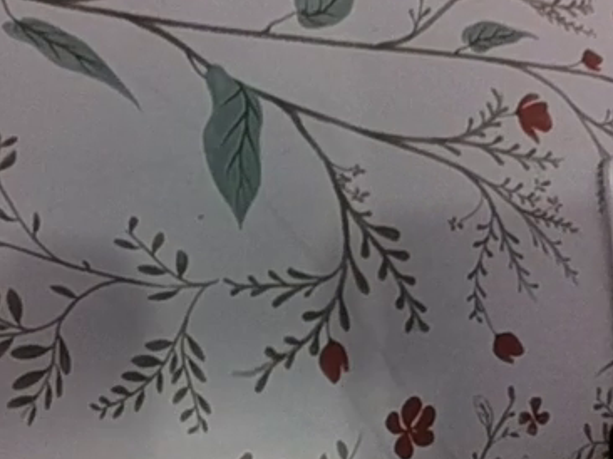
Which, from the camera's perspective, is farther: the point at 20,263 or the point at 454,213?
the point at 454,213

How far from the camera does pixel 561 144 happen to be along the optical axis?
0.177m

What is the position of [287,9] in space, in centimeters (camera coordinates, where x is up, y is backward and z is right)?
(6.1, -15.0, -0.5)

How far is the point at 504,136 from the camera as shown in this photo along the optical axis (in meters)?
0.169

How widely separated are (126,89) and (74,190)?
28 millimetres

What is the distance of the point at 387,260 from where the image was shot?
0.153 meters

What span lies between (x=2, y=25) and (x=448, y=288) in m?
0.140

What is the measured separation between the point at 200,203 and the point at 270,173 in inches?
0.77

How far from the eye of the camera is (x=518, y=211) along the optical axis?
0.553ft

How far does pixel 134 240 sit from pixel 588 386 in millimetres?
152

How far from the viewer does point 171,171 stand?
0.136 metres

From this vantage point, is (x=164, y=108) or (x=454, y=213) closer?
(x=164, y=108)

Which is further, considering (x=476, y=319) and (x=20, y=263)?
(x=476, y=319)

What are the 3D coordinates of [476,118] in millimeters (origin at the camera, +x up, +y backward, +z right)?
(34, -166, 51)

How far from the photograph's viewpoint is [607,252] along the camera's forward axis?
18.1 centimetres

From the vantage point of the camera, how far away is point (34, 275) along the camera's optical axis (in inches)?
4.87

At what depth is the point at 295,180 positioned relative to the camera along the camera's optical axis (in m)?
0.146

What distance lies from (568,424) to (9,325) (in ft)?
0.562

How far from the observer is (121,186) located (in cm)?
13.2

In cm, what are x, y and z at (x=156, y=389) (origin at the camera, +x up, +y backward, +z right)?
(-3.8, -13.0, -3.6)
